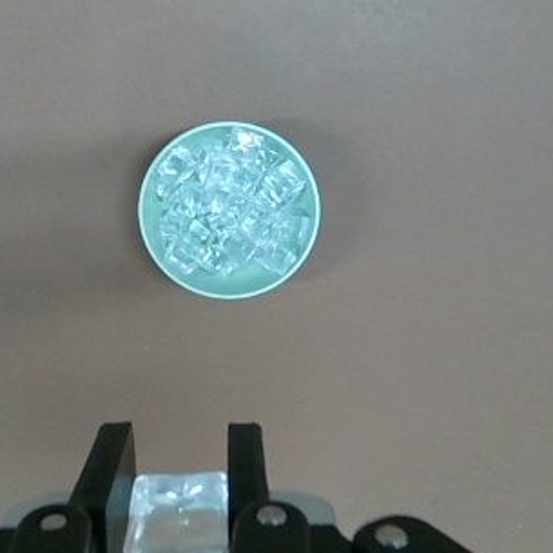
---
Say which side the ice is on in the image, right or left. left
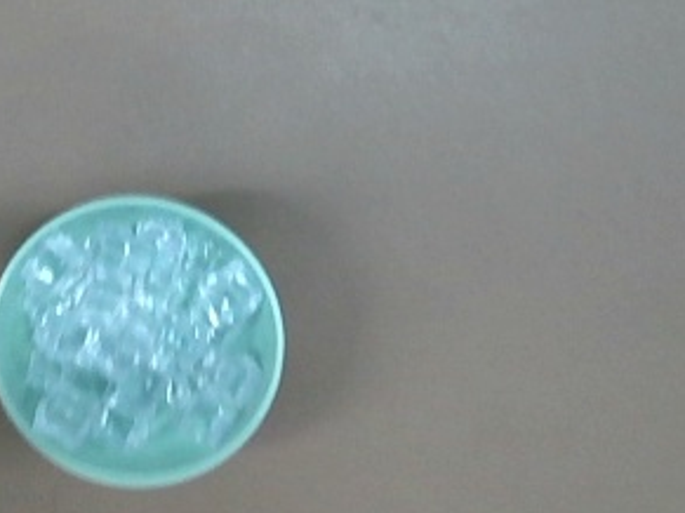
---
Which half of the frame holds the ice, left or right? left
